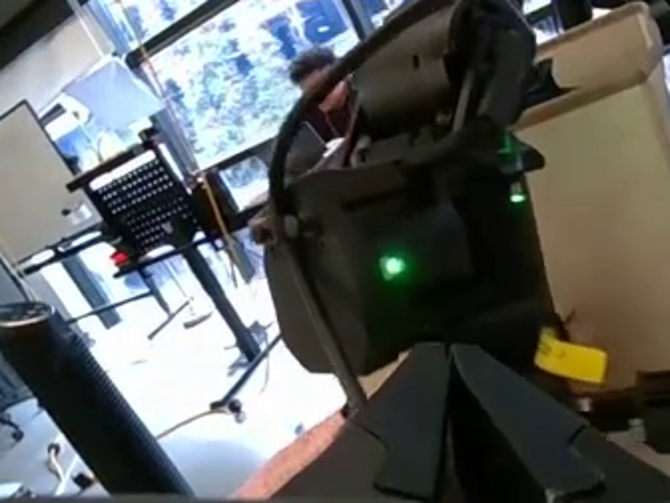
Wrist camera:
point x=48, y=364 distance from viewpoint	137 centimetres
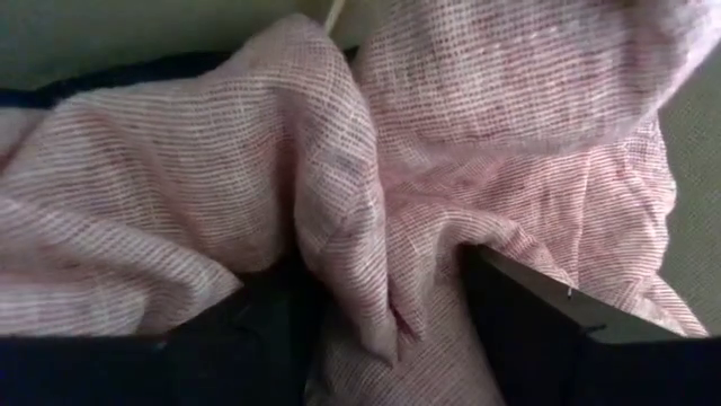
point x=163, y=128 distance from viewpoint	7 centimetres
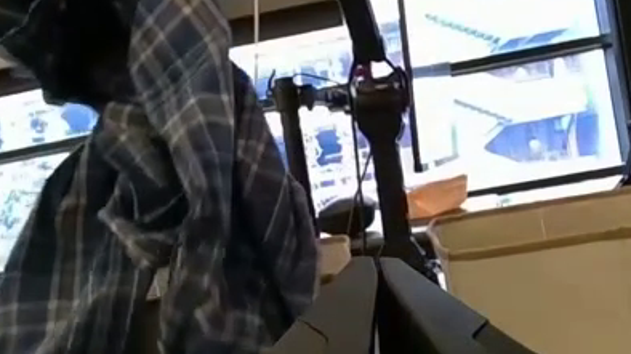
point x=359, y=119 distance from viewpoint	79 centimetres
